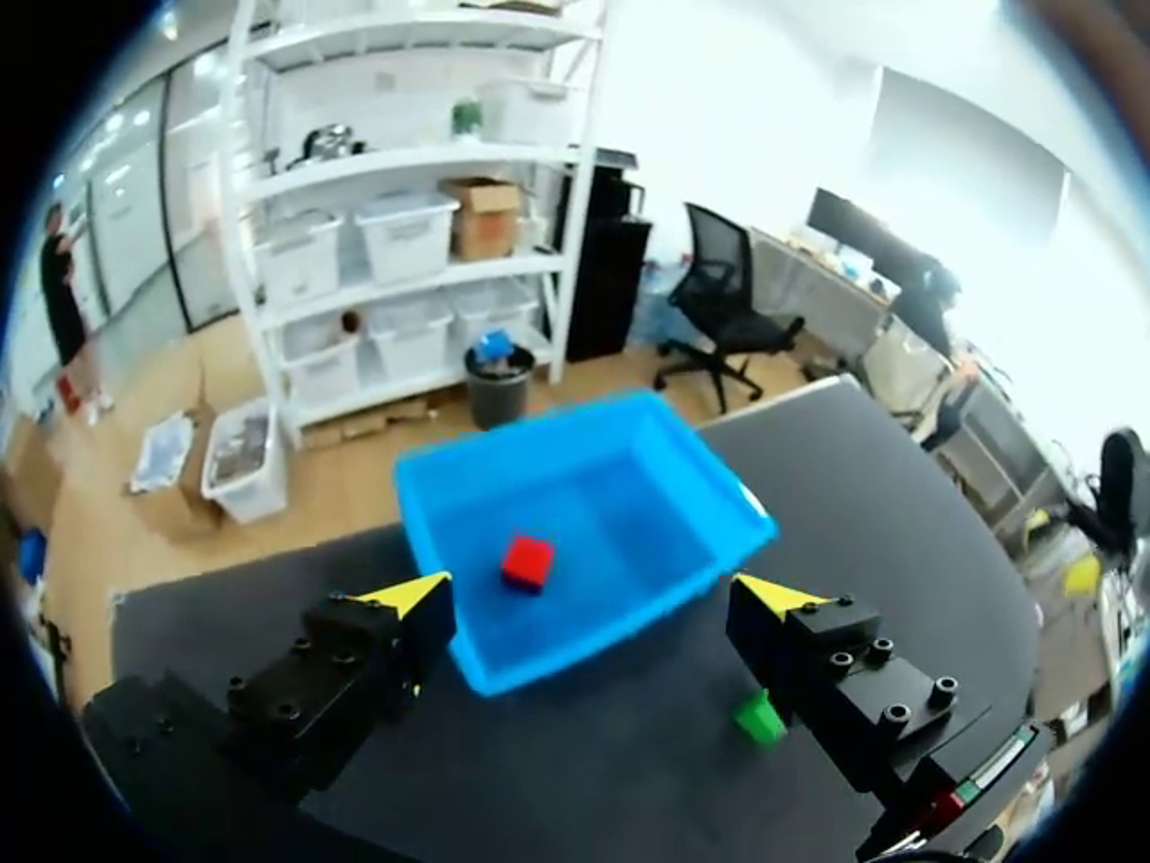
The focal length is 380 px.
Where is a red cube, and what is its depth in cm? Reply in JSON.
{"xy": [525, 561], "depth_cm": 24.4}
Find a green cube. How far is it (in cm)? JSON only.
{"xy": [759, 720], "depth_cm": 18.4}
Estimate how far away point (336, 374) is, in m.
1.068
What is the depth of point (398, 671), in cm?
6.7
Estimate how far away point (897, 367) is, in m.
1.262
